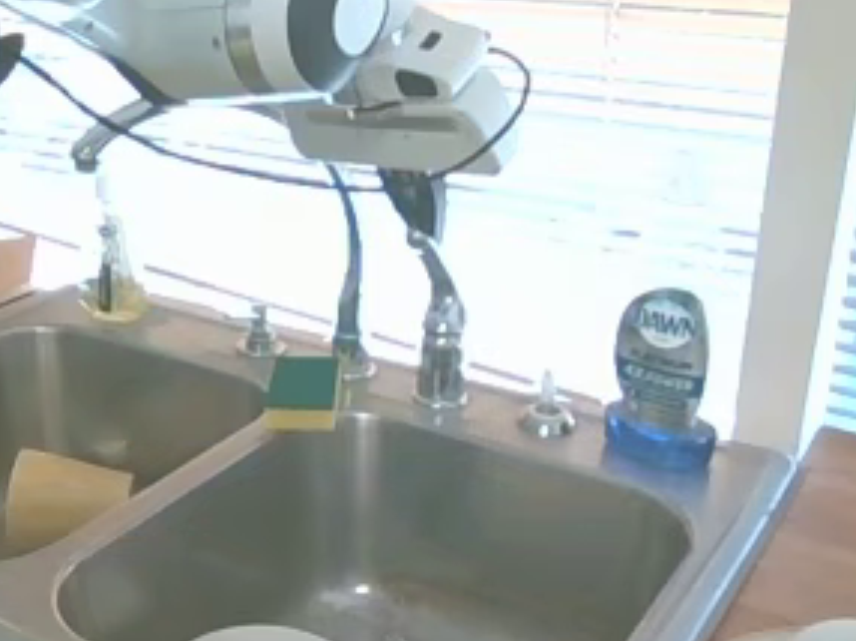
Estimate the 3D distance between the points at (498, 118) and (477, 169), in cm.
4.3
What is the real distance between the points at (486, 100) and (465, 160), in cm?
5.1
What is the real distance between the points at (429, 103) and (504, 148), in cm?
6.9
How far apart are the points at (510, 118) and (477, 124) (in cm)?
3.8
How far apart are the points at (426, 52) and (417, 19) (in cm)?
3.0
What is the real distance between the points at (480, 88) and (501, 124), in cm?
3.1
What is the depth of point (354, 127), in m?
0.918
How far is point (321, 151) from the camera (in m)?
0.962
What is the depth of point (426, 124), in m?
0.874
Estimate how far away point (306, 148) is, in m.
0.970
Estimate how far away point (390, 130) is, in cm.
89.7
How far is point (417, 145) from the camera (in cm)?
89.2
